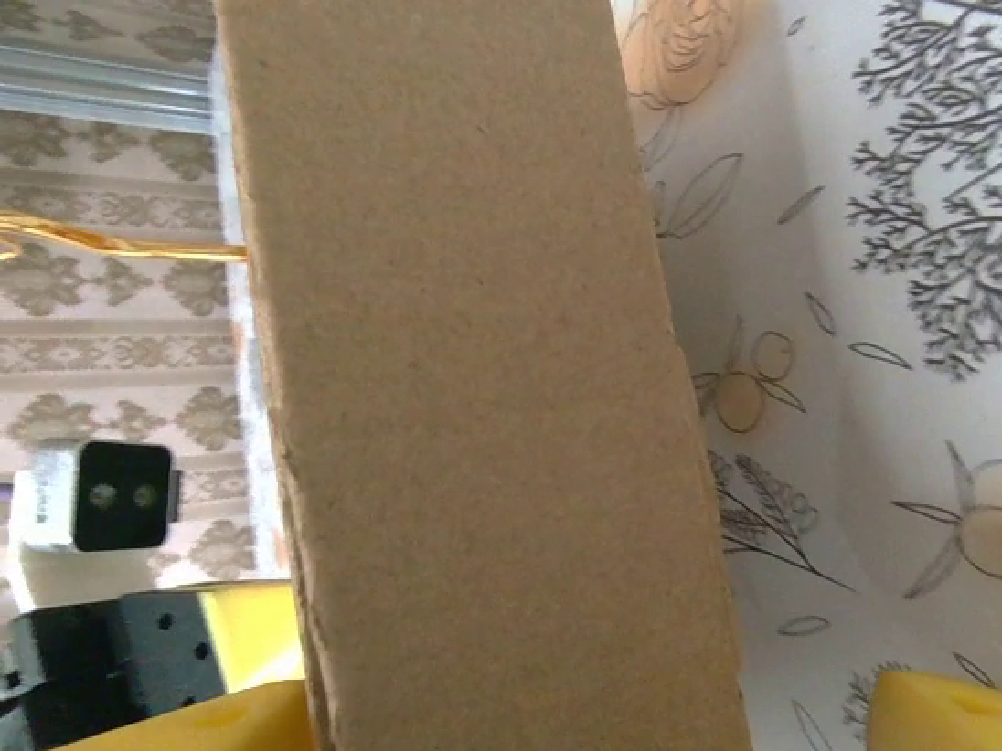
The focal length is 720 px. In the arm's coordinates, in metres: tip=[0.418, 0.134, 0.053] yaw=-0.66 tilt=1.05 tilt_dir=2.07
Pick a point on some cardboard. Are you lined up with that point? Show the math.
Cardboard: at (522, 658)
Where the gripper would land if it went straight down: (810, 645)
Offset right in the picture ≈ 0.015 m, ignoring height (the point only appears left of the landing spot because of the viewpoint)
Offset up in the picture ≈ 0.017 m
Picture right, in the arm's axes = (cos(yaw), sin(yaw)) = (cos(-0.66), sin(-0.66)) = (0.790, -0.613)
Picture up, in the arm's axes = (-sin(yaw), cos(yaw)) = (0.613, 0.790)
Move = offset right × picture right + offset up × picture up = 0.015 × (0.790, -0.613) + 0.017 × (0.613, 0.790) = (0.022, 0.004) m
New position = tip + move = (0.418, 0.134) + (0.022, 0.004) = (0.440, 0.138) m
Length of the move = √(0.022² + 0.004²) = 0.022 m
Lined up (within 0.02 m)? 0.022 ≥ 0.02, so no
